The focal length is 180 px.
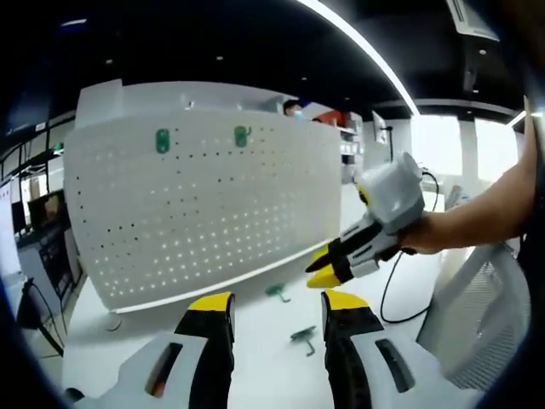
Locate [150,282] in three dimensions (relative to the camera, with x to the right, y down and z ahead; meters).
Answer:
(-0.246, 0.145, 0.273)

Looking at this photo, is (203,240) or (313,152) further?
(313,152)

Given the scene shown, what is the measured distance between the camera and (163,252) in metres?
0.287

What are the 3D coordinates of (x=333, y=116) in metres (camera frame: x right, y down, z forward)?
(1.421, -2.256, 3.867)

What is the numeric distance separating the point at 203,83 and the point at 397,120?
516.1 centimetres

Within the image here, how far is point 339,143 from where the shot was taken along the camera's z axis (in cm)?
53.1

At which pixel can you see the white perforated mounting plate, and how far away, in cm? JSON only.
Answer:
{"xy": [204, 213], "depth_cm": 32.7}

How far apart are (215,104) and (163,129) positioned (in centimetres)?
285.6

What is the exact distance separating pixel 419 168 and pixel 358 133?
16.432 ft

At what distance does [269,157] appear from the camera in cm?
39.0

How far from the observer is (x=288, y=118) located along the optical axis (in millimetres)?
401

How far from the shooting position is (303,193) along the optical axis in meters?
0.469

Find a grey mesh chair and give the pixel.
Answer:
(477, 315)

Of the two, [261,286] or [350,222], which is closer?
[261,286]

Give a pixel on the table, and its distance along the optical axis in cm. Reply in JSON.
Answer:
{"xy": [255, 349], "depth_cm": 21.0}

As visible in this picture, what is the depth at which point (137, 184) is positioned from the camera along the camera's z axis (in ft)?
0.795

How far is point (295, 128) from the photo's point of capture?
419mm

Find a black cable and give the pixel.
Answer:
(383, 308)

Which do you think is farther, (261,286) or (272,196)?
(272,196)

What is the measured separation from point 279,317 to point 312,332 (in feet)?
0.223

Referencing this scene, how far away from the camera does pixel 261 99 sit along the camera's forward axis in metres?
2.961
